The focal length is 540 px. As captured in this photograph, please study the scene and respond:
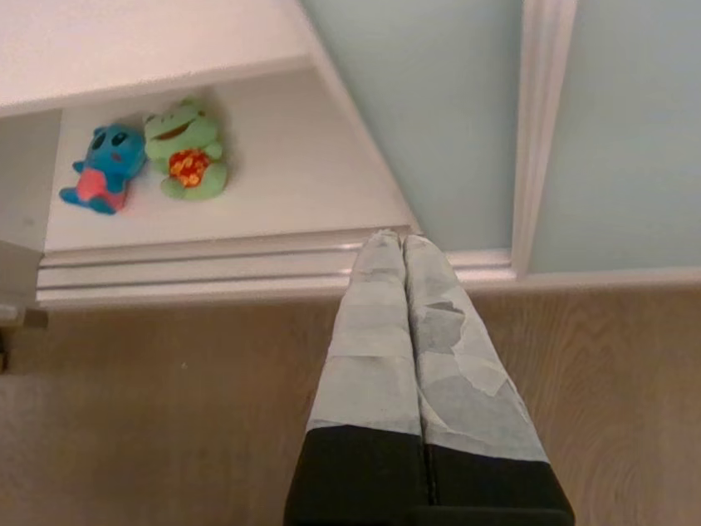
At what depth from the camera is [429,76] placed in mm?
383

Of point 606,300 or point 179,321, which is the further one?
point 179,321

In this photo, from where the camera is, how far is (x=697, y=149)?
410 mm

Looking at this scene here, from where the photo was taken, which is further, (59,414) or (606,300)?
(59,414)

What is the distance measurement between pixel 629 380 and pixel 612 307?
11.7 cm

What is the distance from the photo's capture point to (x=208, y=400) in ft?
3.225

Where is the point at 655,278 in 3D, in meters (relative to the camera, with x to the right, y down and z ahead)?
(0.456, 0.024, 0.789)

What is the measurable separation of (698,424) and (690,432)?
0.056 ft

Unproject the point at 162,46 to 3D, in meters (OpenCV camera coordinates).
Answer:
(-0.163, -0.187, 0.464)

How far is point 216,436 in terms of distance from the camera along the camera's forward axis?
0.964 m

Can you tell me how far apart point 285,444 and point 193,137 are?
56.3 centimetres

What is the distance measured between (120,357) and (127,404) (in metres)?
0.093

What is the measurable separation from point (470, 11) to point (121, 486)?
1009 millimetres

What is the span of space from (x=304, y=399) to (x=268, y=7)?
67.6 centimetres

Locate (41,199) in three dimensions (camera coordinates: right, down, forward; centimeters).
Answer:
(-61.5, -12.5, 105.7)

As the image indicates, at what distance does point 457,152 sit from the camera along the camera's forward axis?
502 millimetres

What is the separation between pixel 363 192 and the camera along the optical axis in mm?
916

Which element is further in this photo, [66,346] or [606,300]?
[66,346]

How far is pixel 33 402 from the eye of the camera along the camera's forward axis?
1.073m

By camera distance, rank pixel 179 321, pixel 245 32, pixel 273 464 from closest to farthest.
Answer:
1. pixel 245 32
2. pixel 273 464
3. pixel 179 321

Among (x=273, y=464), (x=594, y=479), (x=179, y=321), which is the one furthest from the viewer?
(x=179, y=321)

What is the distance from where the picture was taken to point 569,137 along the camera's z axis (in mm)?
385

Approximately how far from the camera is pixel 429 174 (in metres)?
0.550
